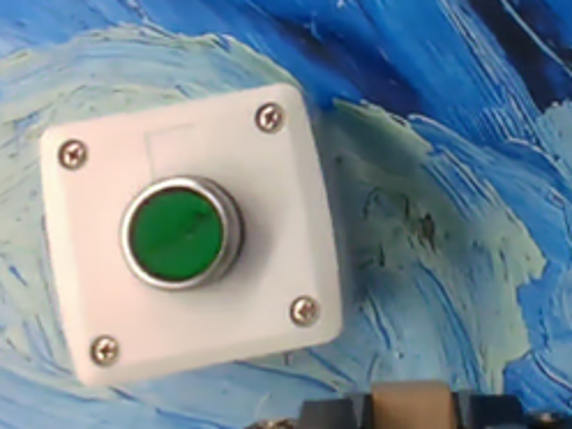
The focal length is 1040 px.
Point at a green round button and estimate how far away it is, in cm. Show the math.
Location: (178, 236)
Endpoints: (128, 235), (224, 235)
Apparent span = 224 - 128 = 96 px
Physical span: about 2.3 cm
Depth = focal length * physical span / apparent span = 1040 * 2.3 / 96 = 24.9 cm
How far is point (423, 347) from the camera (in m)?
0.328
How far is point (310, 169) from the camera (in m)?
0.266
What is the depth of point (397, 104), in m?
0.334
